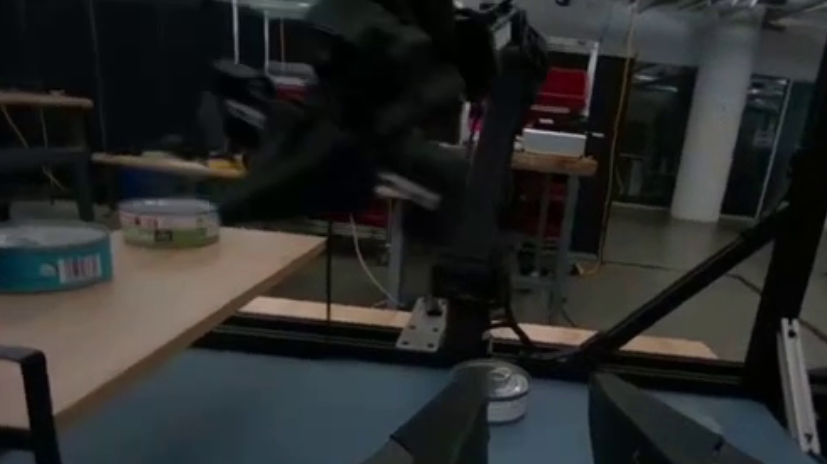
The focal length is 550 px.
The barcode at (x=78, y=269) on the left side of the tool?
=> Yes
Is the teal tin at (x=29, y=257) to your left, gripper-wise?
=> Yes
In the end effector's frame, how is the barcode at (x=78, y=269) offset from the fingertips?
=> Left by 30.5 cm, down by 5.1 cm, forward by 26.9 cm
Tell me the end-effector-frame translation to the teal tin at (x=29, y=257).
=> Left by 32.1 cm, down by 3.7 cm, forward by 25.0 cm
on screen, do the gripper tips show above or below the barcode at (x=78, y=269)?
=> Below
